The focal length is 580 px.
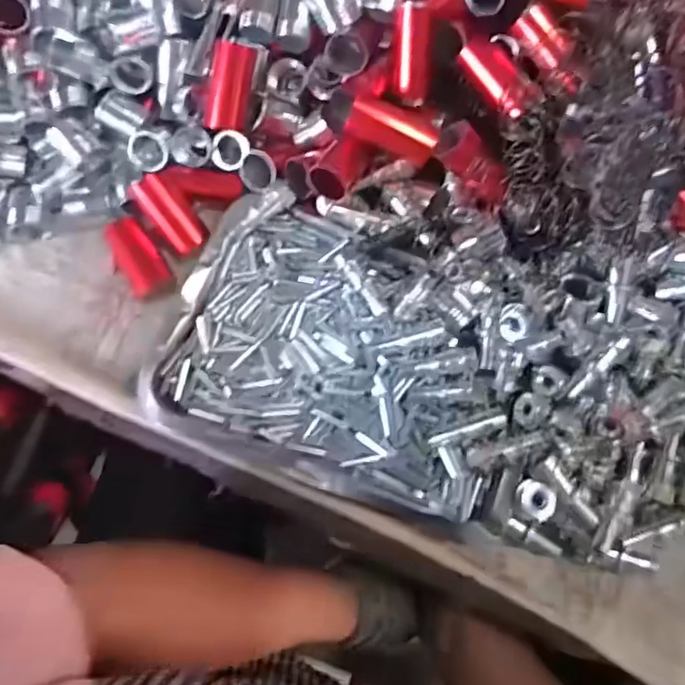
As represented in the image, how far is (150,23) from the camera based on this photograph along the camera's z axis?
41.5 centimetres

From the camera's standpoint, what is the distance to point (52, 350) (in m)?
0.441

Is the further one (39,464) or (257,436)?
(39,464)

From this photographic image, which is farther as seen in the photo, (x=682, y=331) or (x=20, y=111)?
(x=20, y=111)

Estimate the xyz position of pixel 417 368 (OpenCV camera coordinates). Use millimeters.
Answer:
(52, 15, 397)

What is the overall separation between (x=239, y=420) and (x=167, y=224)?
0.154 meters

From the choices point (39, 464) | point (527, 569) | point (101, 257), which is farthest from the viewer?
point (39, 464)

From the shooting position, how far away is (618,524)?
0.360 metres

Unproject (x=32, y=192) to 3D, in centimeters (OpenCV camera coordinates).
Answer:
(-23.4, -11.7, 44.4)

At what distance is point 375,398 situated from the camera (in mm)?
409

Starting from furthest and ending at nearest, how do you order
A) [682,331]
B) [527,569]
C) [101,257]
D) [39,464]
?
[39,464] → [101,257] → [527,569] → [682,331]

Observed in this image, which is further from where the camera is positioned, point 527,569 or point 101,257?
point 101,257

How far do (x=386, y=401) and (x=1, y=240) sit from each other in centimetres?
31.8

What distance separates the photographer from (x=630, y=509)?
1.216 feet

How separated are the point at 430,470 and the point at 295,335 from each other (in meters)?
0.129

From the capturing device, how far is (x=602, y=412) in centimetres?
34.6

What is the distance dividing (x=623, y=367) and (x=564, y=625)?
0.168 m

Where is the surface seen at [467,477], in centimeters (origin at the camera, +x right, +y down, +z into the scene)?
(8.3, 8.5, 38.9)

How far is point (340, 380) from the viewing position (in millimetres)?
413

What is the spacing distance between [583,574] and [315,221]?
0.299m

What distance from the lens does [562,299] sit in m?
0.381

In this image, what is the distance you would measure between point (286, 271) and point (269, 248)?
0.82 inches

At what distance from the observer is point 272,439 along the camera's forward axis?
1.335ft
